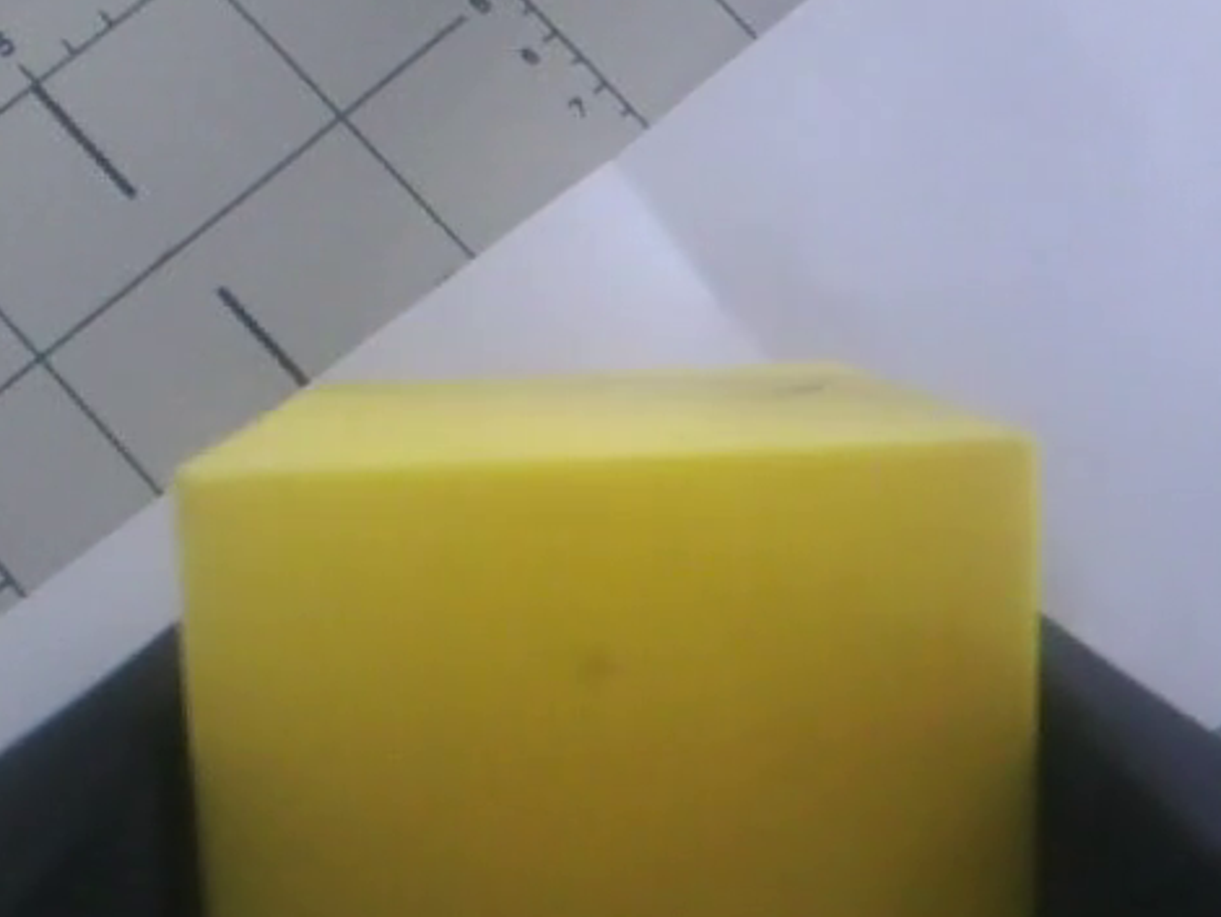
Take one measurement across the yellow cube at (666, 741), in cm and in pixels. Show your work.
Real span ≈ 6.3 cm
Opposite edges: (193, 741), (1035, 741)
Apparent span = 1035 − 193 = 842 px
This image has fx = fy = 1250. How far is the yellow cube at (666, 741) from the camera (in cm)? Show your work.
Depth = focal length × real span / apparent span = 1250 × 6.3 / 842 = 9.4 cm
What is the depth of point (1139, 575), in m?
0.165
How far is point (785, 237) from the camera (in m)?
0.173
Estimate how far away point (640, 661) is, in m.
0.094
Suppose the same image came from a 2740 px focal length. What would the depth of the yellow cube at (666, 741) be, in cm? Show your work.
Depth = focal length × real span / apparent span = 2740 × 6.3 / 842 = 20.5 cm
